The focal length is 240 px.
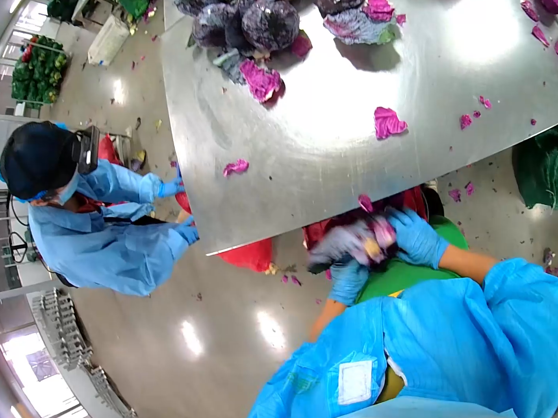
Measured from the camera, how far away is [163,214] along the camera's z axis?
1713 millimetres

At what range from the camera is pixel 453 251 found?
1.224 ft

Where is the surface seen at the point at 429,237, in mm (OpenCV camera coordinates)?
(302, 62, 418)

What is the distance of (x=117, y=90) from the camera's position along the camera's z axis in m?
1.948

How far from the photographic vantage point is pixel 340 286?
19.04 inches

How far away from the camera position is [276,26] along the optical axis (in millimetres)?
362

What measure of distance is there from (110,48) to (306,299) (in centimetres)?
315.0

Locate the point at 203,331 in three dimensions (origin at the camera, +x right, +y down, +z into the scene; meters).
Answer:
(-0.622, 1.005, 1.729)

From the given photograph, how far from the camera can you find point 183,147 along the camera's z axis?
58.0 centimetres

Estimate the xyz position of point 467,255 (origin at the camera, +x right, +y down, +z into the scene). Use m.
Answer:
(0.352, 0.094, 0.348)

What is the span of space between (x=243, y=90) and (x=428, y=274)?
0.565 m

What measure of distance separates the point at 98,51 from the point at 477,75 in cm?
327.2

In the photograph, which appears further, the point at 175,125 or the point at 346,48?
the point at 175,125

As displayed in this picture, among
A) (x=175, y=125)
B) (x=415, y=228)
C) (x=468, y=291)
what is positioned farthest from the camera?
(x=175, y=125)

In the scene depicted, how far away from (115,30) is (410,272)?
3.284m

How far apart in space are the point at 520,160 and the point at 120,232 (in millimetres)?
2001

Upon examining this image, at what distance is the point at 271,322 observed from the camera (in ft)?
4.839

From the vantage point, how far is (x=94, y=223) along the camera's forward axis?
57.7 centimetres

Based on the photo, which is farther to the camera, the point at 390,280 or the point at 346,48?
the point at 390,280

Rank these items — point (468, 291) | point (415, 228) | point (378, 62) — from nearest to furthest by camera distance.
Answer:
point (468, 291)
point (378, 62)
point (415, 228)

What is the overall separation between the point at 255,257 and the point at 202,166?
777 mm

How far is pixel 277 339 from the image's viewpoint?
1.469 metres
